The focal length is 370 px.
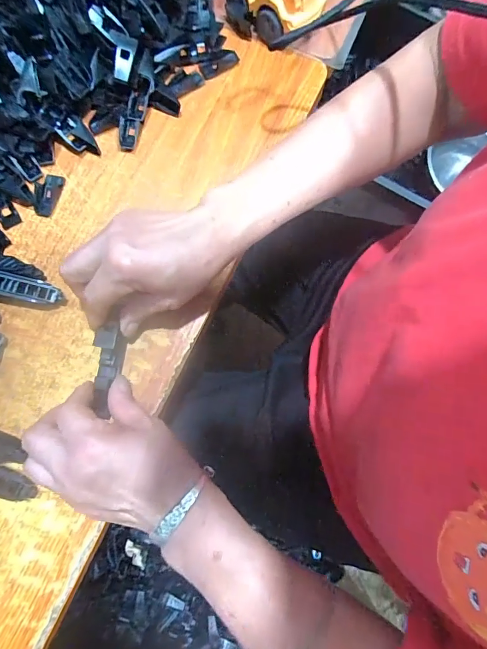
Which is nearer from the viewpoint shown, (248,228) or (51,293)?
(248,228)

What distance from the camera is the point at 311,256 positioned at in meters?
0.452

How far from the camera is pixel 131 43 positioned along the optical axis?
0.347 meters

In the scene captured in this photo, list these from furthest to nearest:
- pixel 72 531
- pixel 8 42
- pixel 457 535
1. pixel 8 42
2. pixel 72 531
3. pixel 457 535

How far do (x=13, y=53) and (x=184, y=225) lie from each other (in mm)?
255

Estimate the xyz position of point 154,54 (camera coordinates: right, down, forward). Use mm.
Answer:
(-88, -266, 358)

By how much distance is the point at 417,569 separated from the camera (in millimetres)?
206

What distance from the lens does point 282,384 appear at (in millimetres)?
457

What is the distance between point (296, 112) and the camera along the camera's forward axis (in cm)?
37.8

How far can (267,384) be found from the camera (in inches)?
17.95

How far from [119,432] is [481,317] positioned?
0.235 metres

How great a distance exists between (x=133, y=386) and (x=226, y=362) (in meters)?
0.155

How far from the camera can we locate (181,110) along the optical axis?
37.8 centimetres

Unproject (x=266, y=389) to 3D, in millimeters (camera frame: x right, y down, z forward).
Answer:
(28, 79, 453)

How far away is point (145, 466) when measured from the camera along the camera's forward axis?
0.825 feet

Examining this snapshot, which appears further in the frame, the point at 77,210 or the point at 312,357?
the point at 312,357

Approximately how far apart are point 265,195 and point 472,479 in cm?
22.0

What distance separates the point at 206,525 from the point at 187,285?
0.538 feet

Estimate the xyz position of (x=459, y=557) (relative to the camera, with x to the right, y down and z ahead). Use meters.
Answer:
(0.102, 0.110, 0.176)

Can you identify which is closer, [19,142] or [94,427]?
[94,427]

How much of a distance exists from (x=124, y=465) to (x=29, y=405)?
0.132 meters

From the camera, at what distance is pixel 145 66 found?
1.180 ft

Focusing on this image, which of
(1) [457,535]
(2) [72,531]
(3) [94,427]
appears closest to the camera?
(1) [457,535]
